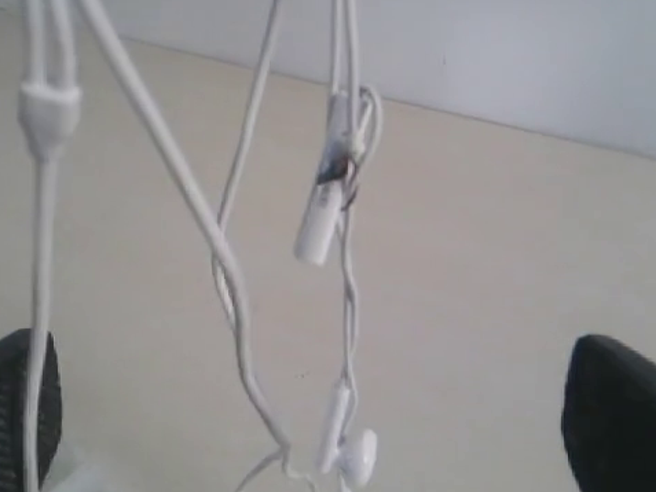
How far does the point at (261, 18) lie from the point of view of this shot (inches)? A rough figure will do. 25 inches
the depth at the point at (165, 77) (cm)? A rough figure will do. 67 centimetres
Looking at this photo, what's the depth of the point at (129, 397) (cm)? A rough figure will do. 37 centimetres
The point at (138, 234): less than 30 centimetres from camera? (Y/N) N
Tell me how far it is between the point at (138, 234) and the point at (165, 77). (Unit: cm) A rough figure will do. 26 centimetres
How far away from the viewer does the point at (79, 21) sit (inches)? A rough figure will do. 31 inches
